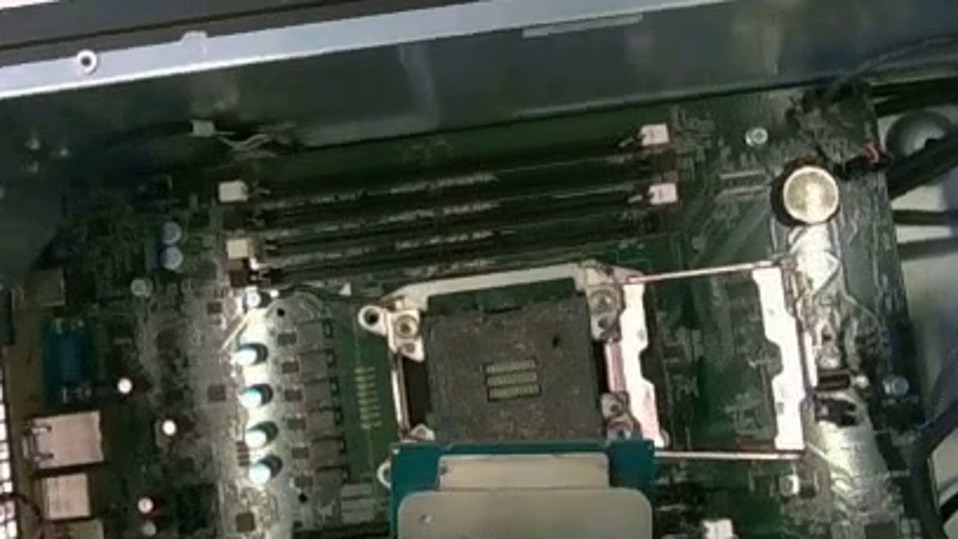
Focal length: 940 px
To pick up the round coin battery, how wide is it across? Report lengths in centimeters.
Answer:
2.3 centimeters
What's the distance from my viewpoint to the green motherboard? Report lengths in centimeters.
Answer:
33.5 centimeters
Distance from the cpu cover located at (735, 358) to the round coin battery located at (806, 191)? Report lengths in centimeters.
Answer:
6.4 centimeters
